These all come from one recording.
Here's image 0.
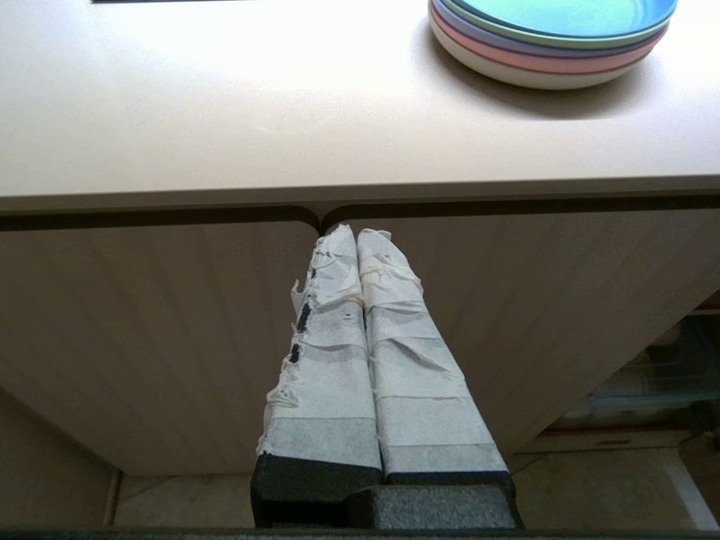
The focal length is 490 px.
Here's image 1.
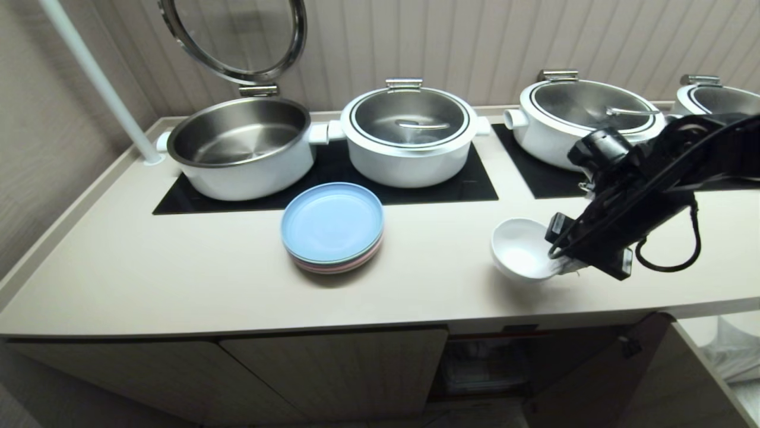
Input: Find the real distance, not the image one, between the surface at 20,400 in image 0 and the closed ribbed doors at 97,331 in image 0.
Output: around 27 cm
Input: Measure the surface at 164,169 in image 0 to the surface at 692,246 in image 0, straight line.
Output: around 46 cm
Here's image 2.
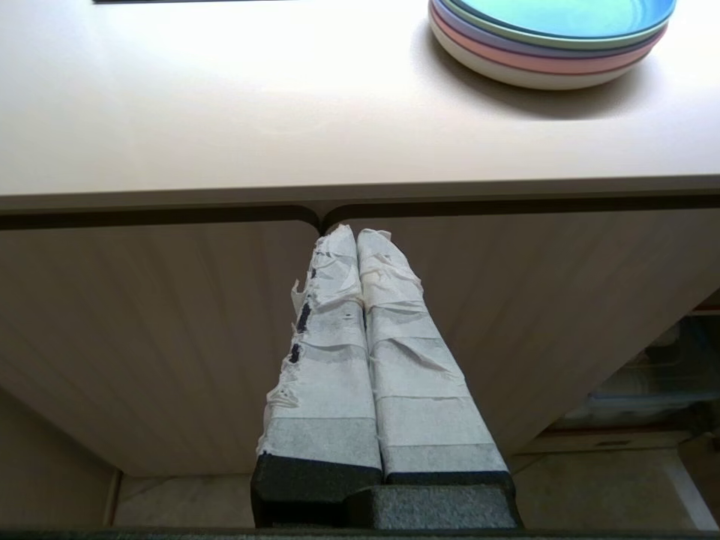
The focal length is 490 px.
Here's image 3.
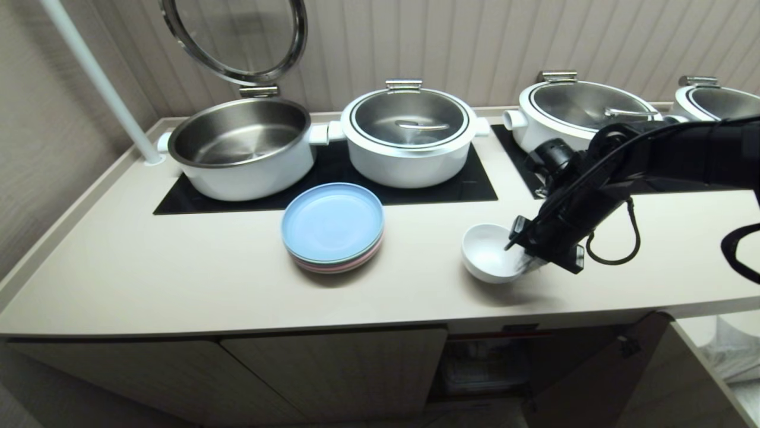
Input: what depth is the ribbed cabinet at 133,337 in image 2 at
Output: around 52 cm
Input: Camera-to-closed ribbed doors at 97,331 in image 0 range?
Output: around 50 cm
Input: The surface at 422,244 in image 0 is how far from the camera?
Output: around 43 cm
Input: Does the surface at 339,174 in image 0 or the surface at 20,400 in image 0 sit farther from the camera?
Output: the surface at 20,400 in image 0
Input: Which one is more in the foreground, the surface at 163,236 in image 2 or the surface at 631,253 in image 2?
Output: the surface at 163,236 in image 2
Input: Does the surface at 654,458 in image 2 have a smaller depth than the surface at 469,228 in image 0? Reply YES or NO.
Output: NO
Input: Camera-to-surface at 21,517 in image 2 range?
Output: around 70 cm
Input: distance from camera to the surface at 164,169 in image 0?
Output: around 36 cm
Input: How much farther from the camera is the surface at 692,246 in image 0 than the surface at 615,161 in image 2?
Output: 7 cm
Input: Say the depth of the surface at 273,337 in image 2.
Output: around 54 cm
